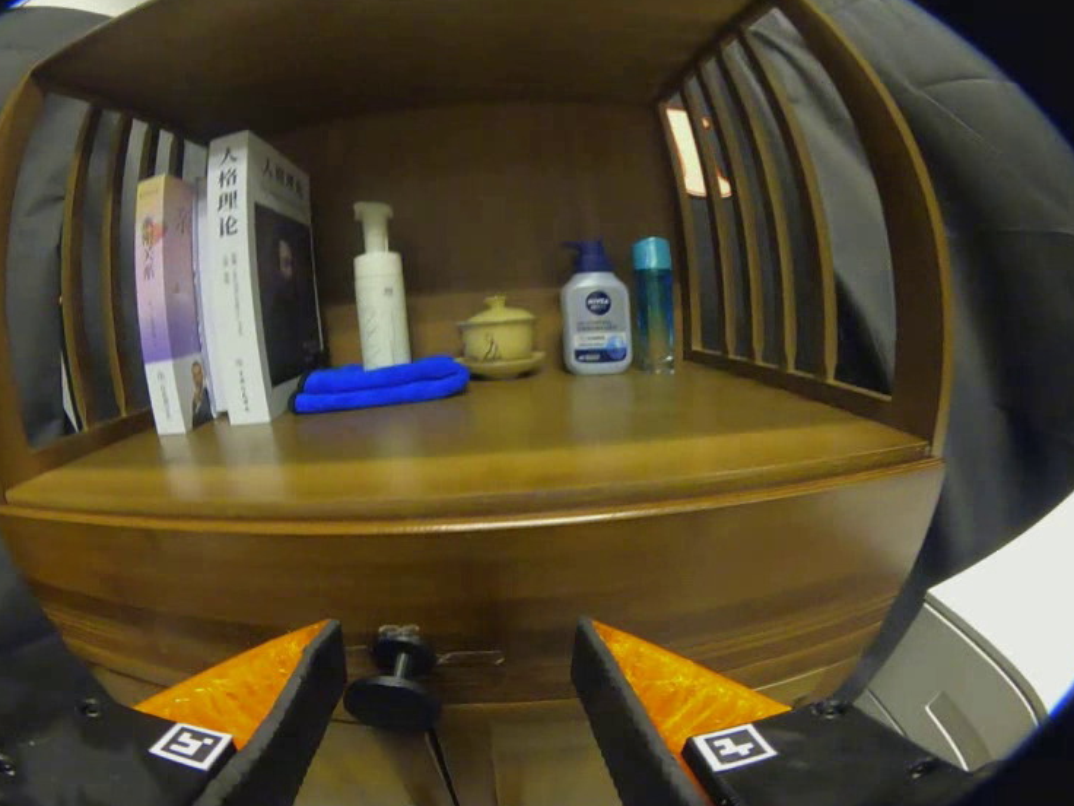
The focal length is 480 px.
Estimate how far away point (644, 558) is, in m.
0.164
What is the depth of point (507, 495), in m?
0.170
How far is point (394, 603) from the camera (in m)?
0.171
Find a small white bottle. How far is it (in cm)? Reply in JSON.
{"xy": [378, 263], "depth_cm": 37.6}
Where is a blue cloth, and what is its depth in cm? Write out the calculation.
Position in the image: (423, 380)
Edges: (295, 393), (469, 374)
Size in the image = √((469 − 295)² + (393 − 374)²) = 175 px
Actual size ≈ 13.2 cm
Distance from the camera = focal length × actual size ÷ size in the image = 480 × 13.2 ÷ 175 = 36.2 cm
